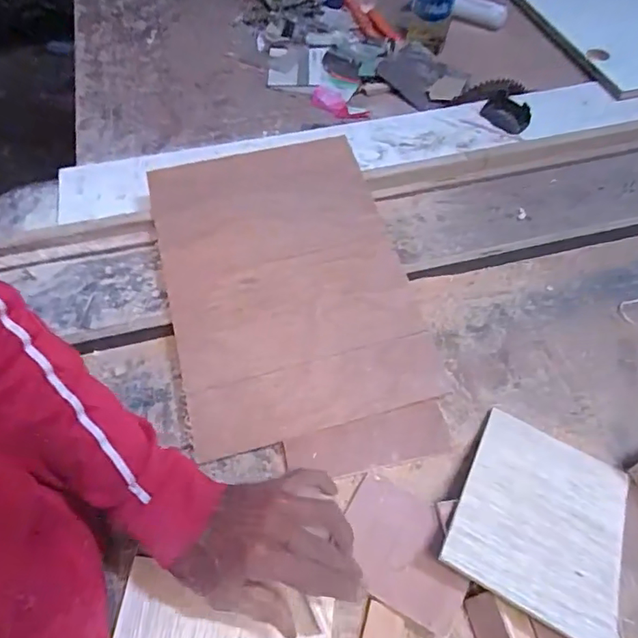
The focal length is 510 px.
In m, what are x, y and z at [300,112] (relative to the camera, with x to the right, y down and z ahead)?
(-0.028, -0.314, 0.775)

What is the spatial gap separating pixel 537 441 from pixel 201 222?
41.9 centimetres

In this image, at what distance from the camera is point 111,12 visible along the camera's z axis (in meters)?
0.910

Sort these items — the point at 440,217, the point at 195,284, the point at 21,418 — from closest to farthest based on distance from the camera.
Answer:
the point at 21,418
the point at 195,284
the point at 440,217

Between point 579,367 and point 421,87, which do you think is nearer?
point 579,367

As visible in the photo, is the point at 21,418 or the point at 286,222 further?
the point at 286,222

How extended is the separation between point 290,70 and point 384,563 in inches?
28.30

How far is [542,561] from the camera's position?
393mm

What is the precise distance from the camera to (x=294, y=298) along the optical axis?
21.58 inches

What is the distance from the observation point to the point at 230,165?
62.2 cm

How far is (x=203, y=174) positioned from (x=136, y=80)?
0.317m

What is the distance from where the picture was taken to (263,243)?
1.895ft

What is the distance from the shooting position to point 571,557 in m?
0.399

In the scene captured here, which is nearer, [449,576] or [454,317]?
[449,576]

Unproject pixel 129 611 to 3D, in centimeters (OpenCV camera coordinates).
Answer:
(-15.2, 23.4, 40.9)

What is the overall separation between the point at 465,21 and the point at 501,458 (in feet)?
2.414

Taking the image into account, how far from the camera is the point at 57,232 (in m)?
0.591

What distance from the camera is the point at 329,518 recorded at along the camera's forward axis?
1.221 ft

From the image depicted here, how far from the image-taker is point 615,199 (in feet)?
2.091

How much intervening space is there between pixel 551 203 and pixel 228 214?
39.8cm

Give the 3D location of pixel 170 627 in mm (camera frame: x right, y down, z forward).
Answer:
(-118, 244, 404)

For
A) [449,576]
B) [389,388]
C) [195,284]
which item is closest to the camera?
[449,576]

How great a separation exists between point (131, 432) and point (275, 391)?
6.23 inches
